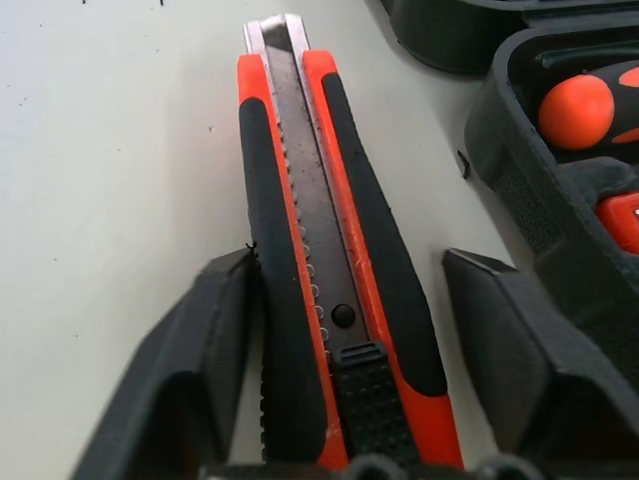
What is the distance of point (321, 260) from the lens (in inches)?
3.76

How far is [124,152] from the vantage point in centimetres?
11.6

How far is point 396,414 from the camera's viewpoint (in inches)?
2.99

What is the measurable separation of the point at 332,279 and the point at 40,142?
0.097 m

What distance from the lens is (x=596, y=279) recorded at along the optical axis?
0.267 feet

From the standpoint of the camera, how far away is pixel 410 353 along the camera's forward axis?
0.082m

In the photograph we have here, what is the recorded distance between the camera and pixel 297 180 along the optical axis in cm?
10.6

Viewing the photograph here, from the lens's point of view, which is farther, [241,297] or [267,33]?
[267,33]

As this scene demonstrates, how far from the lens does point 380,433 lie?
7.4 centimetres

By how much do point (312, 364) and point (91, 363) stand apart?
0.052m

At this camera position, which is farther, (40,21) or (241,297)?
(40,21)

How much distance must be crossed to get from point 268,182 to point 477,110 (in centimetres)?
6.3

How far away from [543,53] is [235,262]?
0.106 m

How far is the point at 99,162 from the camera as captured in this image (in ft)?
0.375

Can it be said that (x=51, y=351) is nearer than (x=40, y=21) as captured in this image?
Yes

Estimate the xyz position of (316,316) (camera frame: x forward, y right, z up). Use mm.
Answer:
(84, 0, -16)

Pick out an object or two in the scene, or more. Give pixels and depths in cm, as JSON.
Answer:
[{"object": "utility knife", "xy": [319, 251], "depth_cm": 9.7}]

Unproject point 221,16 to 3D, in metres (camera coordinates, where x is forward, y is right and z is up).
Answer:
(0.142, -0.035, 0.082)
